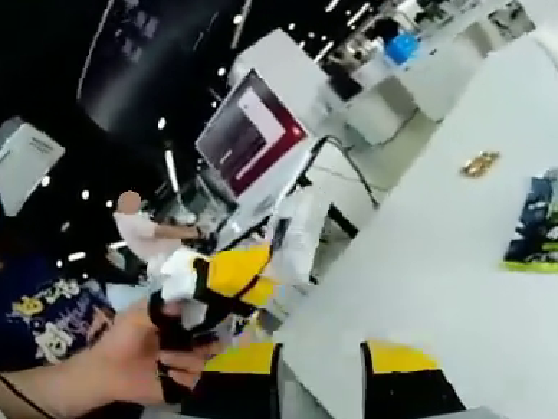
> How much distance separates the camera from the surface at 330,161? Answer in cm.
214.7 cm
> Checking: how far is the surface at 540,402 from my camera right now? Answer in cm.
12.2 cm
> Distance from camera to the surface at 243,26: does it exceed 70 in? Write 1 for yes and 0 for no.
1
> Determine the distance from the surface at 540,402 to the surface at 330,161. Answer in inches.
82.3 in
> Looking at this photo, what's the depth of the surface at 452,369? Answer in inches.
8.5 in
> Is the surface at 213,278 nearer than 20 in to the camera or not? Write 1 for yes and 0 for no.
1
